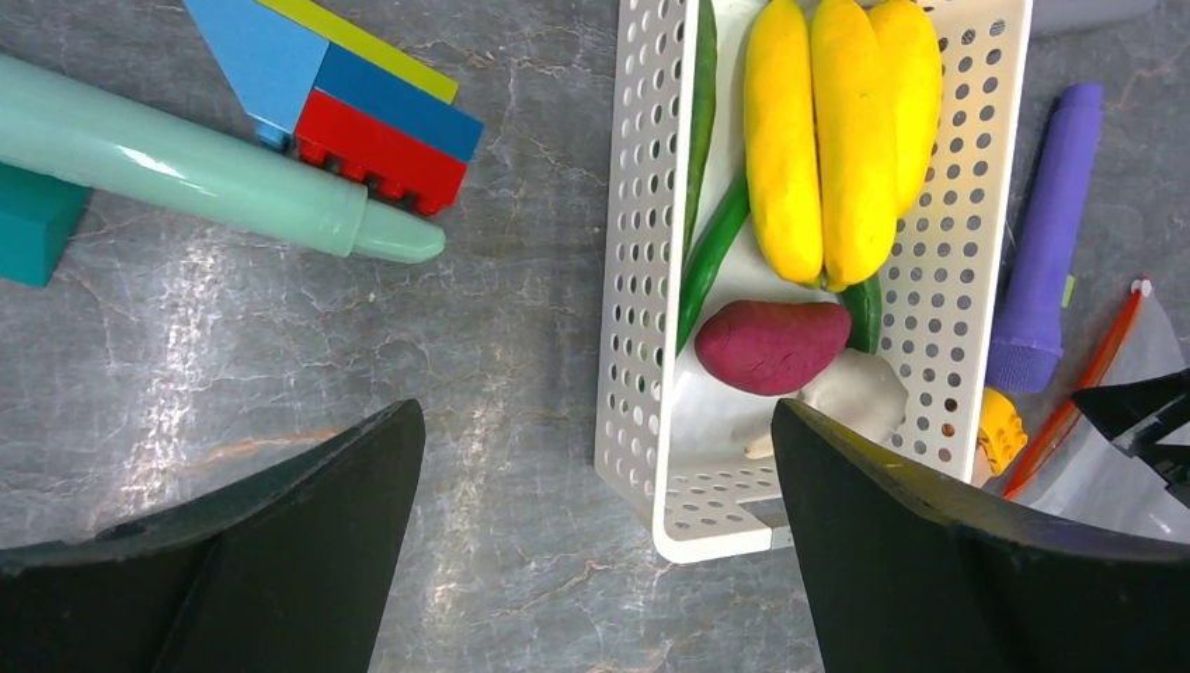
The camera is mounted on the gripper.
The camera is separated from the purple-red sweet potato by 12.0 in.
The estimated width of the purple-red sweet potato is 1.9 in.
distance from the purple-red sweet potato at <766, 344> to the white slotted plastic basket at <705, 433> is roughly 3.1 in
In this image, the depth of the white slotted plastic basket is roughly 14.1 in.
